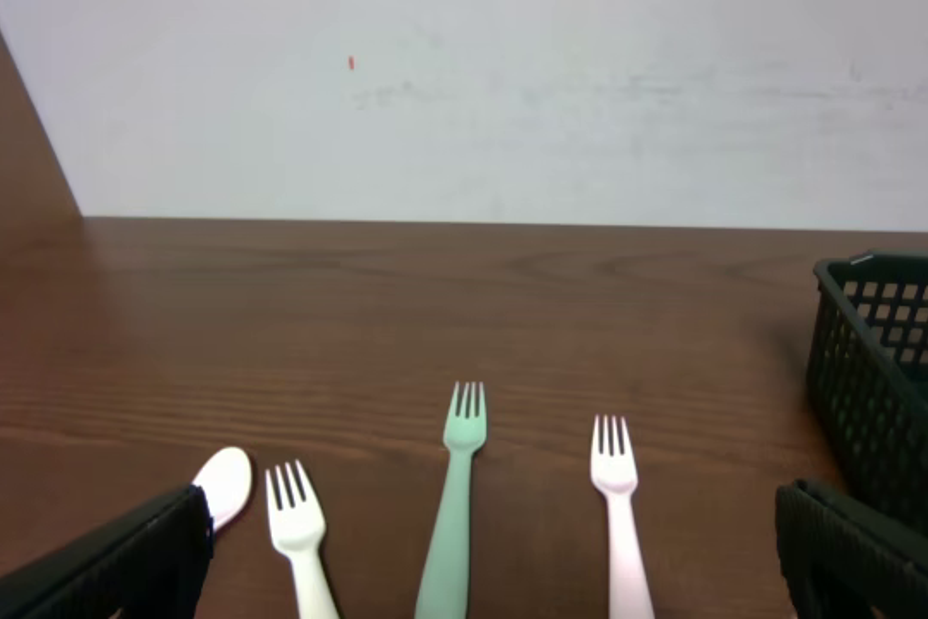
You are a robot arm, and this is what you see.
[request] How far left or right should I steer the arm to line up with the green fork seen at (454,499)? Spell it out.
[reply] Three centimetres left
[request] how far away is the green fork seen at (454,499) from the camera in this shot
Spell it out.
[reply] Thirty centimetres
